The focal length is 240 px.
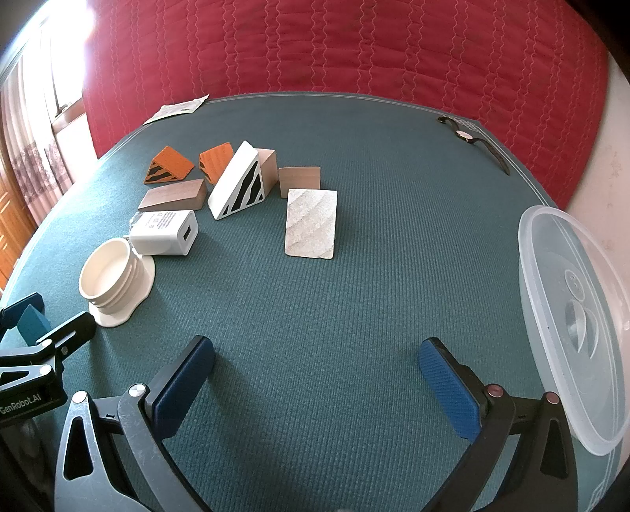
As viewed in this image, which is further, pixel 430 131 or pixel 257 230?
pixel 430 131

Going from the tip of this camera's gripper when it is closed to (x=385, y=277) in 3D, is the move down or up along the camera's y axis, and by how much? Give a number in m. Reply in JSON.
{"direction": "up", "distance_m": 0.031}

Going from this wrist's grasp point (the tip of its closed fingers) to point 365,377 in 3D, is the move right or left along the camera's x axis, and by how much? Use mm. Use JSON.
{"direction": "right", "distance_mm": 22}

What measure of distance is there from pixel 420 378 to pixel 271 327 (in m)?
0.08

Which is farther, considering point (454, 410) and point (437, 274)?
point (437, 274)

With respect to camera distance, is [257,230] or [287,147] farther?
[287,147]

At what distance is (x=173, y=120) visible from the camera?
35.2 cm

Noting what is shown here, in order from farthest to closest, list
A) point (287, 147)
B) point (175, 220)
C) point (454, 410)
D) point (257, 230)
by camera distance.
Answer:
point (287, 147)
point (257, 230)
point (175, 220)
point (454, 410)

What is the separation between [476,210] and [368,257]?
13.0 centimetres

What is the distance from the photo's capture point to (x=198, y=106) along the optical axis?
38.6 centimetres

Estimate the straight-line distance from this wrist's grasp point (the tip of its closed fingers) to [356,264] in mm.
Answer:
47

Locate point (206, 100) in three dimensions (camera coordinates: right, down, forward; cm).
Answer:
(-25.6, -39.2, 42.7)

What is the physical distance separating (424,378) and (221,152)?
8.77 inches

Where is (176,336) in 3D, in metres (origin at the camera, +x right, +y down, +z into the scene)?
(-0.075, 0.037, 0.112)

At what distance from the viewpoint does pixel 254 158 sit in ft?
0.49

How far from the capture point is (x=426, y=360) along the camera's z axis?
0.320ft

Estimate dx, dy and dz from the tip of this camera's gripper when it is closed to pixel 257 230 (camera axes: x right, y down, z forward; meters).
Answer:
(-0.040, -0.061, 0.031)

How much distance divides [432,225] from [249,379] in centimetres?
16.0

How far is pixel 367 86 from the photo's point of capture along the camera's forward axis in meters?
0.41

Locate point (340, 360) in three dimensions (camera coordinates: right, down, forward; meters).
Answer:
(0.012, 0.044, 0.109)

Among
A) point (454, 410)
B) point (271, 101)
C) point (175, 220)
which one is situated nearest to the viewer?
point (454, 410)

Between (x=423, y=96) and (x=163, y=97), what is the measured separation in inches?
25.13

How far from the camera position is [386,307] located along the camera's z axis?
0.13 meters

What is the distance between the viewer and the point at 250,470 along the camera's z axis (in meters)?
0.07

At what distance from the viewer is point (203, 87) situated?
0.42 m

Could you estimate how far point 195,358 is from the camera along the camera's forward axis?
0.09 meters

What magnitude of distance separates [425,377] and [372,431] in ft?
0.11
